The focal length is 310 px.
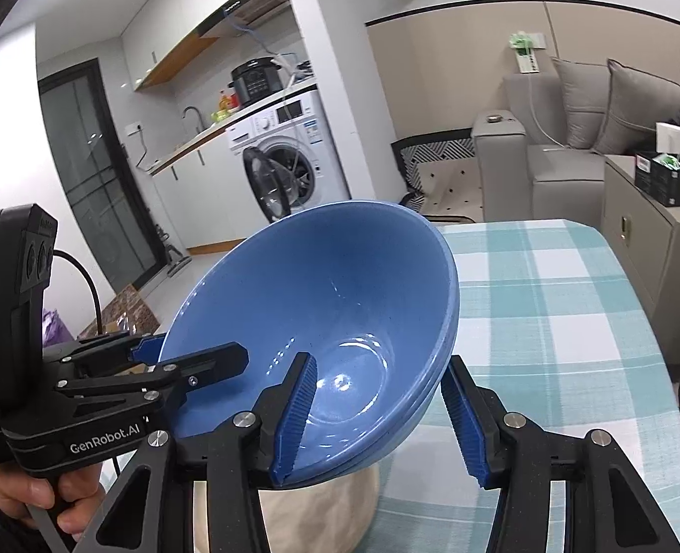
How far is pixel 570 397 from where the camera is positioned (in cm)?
20.6

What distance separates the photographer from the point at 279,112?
1.333 metres

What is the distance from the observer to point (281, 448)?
0.072m

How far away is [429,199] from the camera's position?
6.035 ft

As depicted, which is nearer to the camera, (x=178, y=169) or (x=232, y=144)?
(x=232, y=144)

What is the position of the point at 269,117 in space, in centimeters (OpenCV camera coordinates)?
(-37.5, -79.5, 136.7)

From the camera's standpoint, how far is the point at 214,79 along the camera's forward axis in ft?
6.545

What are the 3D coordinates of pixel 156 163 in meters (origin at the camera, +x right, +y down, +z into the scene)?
(-1.587, -0.956, 2.128)

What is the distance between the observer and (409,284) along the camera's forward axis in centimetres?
15.9

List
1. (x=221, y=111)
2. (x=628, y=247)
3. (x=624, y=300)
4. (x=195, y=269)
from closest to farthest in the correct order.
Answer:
(x=624, y=300), (x=628, y=247), (x=221, y=111), (x=195, y=269)

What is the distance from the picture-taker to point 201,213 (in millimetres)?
2206

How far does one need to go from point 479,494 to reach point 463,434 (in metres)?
0.169

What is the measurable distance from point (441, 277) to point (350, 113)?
1344mm

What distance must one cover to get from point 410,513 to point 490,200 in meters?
1.045

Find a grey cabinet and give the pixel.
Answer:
[662, 260]

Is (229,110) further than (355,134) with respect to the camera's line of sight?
Yes

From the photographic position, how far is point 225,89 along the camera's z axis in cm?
200.8

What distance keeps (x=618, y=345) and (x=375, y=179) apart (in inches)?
53.77
